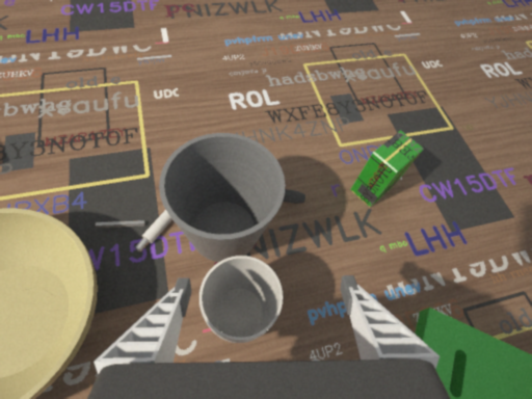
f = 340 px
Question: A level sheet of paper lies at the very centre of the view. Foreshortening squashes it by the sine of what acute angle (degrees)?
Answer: approximately 60 degrees

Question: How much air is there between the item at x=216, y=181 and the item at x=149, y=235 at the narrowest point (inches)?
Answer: approximately 0.5 in

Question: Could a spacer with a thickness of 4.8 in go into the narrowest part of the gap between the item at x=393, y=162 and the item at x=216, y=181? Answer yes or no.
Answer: no

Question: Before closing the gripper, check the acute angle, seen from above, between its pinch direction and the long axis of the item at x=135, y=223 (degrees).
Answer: approximately 5 degrees

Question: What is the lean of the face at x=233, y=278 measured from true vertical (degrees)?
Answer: approximately 9 degrees

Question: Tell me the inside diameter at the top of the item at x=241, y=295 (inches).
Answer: approximately 1.8 in

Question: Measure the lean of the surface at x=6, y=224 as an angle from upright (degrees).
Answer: approximately 20 degrees

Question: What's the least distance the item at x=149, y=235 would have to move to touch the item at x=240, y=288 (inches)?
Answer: approximately 2.6 in

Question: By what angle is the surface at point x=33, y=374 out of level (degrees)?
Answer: approximately 39 degrees

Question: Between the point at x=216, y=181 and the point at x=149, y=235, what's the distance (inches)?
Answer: approximately 2.6 in

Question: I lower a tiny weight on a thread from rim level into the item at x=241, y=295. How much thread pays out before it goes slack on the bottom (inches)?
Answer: approximately 2.0 in

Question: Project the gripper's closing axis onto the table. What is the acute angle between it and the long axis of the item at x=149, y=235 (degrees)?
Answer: approximately 57 degrees

